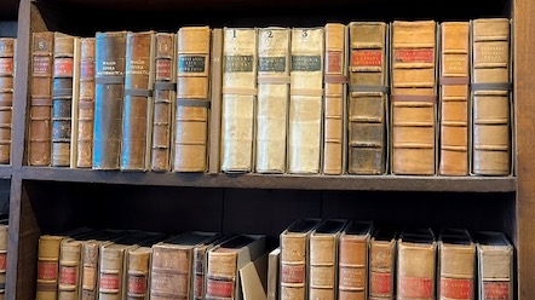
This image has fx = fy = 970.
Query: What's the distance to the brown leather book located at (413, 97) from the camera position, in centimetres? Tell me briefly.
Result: The brown leather book located at (413, 97) lies at roughly 211.8cm from the camera.
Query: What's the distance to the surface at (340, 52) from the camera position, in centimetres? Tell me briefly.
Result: The surface at (340, 52) lies at roughly 215.6cm from the camera.
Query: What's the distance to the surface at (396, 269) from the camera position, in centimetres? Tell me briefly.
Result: The surface at (396, 269) lies at roughly 209.5cm from the camera.
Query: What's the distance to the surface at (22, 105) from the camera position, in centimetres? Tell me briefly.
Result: The surface at (22, 105) lies at roughly 229.3cm from the camera.
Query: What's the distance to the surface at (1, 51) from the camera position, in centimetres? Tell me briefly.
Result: The surface at (1, 51) lies at roughly 237.2cm from the camera.
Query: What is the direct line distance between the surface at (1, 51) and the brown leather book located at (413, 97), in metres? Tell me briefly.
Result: The surface at (1, 51) and the brown leather book located at (413, 97) are 1.018m apart.
